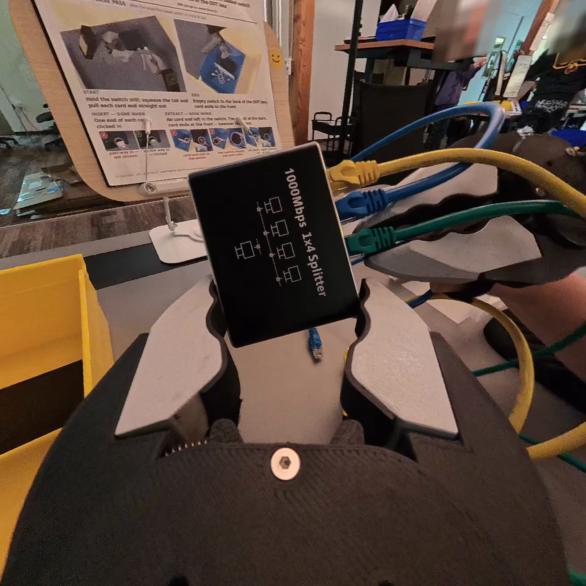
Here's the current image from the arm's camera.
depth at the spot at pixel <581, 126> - 4.03 m
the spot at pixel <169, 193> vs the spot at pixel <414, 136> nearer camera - the spot at pixel <169, 193>
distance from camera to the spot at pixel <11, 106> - 4.36 m
